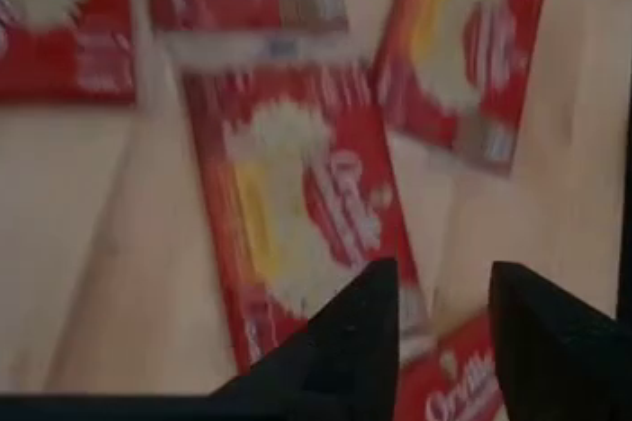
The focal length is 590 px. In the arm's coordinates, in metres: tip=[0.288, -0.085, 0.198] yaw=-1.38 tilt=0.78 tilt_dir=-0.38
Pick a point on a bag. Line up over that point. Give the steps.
Bag: at (297, 209)
Spot straight below the gripper: (224, 332)
Error right in the image ≈ 0.030 m
Error up in the image ≈ 0.062 m
Image right, in the arm's axes = (cos(yaw), sin(yaw)) = (cos(-1.38), sin(-1.38)) = (0.190, -0.982)
Image up, in the arm's axes = (-sin(yaw), cos(yaw)) = (0.982, 0.190)
Move = error right * image right + error up * image up = 0.030 * (0.190, -0.982) + 0.062 * (0.982, 0.190) = (0.067, -0.018) m
Target = tip + move = (0.288, -0.085) + (0.067, -0.018) = (0.355, -0.103) m
Distance to move = sqrt(0.067^2 + (-0.018)^2) = 0.069 m
Lined up before moving (within 0.02 m)? 0.069 >= 0.02, so no
